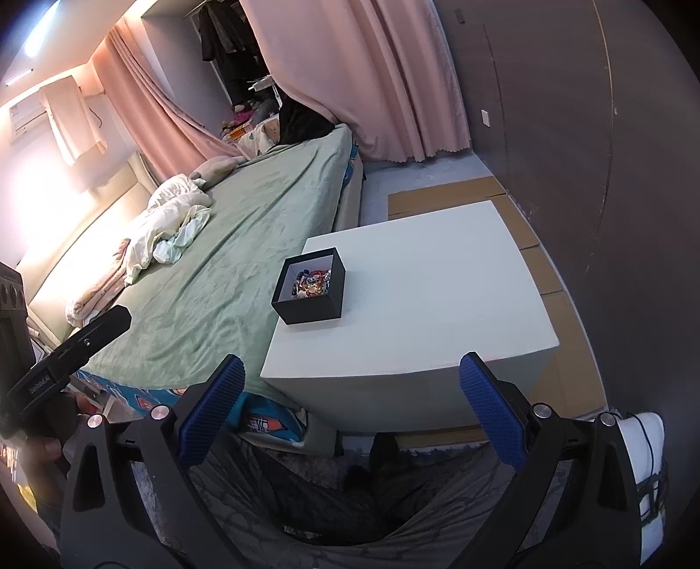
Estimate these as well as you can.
**Question:** If I'm looking through this camera, how far away is the surface at x=320, y=90?
**Answer:** Approximately 1.39 meters.

**Question:** If I'm looking through this camera, how far away is the surface at x=309, y=84?
**Answer:** Approximately 1.35 meters.

**Question:** If I'm looking through this camera, how far away is the surface at x=265, y=394?
**Answer:** Approximately 0.41 meters.

